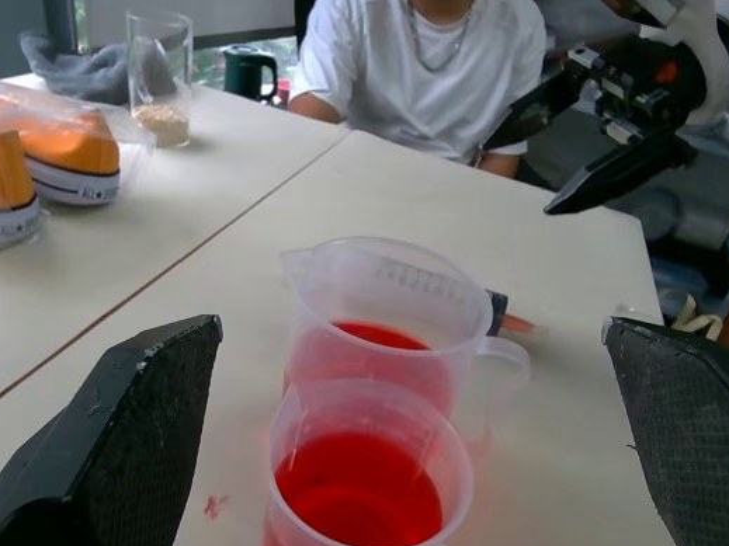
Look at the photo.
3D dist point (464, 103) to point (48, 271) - 766 mm
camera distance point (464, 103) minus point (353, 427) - 735 mm
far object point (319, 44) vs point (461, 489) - point (319, 44)
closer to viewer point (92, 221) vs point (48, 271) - point (48, 271)
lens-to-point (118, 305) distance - 368 mm
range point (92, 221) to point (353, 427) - 316 mm
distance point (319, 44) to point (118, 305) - 702 mm
